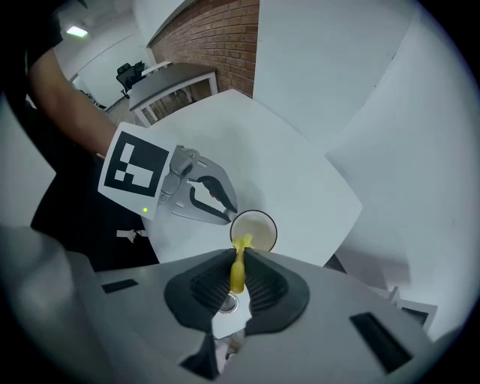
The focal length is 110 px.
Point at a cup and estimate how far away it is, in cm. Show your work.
Pixel: (252, 222)
Endpoints: (233, 221), (277, 236)
Span in the image = √((277 − 233)² + (236 − 221)²) = 46 px
Actual span ≈ 7.9 cm
Depth = focal length × actual span / span in the image = 110 × 7.9 / 46 = 18.9 cm
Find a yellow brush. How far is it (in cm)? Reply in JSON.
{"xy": [238, 280], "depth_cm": 9.1}
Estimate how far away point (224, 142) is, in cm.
35.1
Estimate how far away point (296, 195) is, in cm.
29.6
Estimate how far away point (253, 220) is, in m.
0.195
